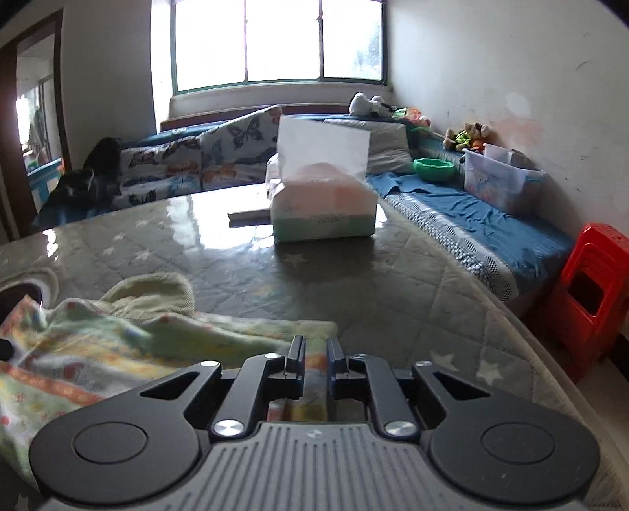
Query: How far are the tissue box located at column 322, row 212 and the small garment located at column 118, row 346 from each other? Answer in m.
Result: 0.238 m
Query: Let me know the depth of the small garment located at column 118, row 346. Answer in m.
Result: 0.164 m
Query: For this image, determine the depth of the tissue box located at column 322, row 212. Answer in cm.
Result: 31.4 cm
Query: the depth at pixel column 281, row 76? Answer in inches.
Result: 90.3 in
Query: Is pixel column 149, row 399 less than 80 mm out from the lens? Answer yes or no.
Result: yes
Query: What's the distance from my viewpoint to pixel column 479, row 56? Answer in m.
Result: 1.280 m
